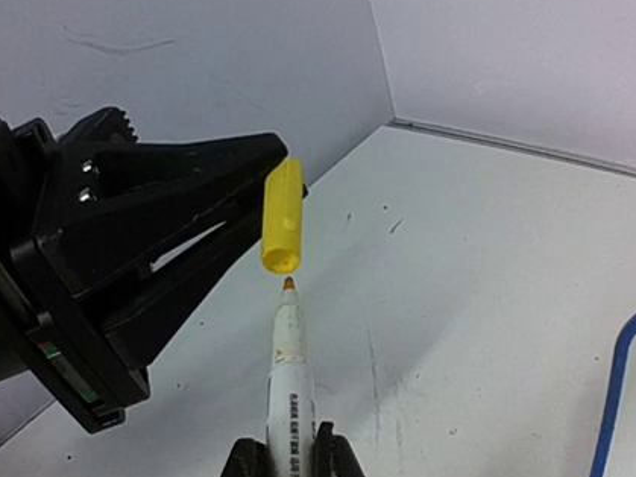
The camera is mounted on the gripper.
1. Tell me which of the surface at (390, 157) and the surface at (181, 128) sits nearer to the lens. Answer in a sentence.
When the surface at (390, 157) and the surface at (181, 128) are compared by distance to the camera, the closer is the surface at (181, 128).
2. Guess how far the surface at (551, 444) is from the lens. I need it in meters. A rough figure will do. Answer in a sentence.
In this image, the depth of the surface at (551, 444) is roughly 0.34 m.
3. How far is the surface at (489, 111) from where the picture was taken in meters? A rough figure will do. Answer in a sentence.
The surface at (489, 111) appears at a camera distance of 0.68 m.
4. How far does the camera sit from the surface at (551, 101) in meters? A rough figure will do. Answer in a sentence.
The camera is separated from the surface at (551, 101) by 0.60 m.
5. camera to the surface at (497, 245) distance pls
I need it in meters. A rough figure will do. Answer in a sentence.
In camera coordinates, the surface at (497, 245) has a depth of 0.52 m.
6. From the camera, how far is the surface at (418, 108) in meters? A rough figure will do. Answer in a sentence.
The surface at (418, 108) appears at a camera distance of 0.78 m.
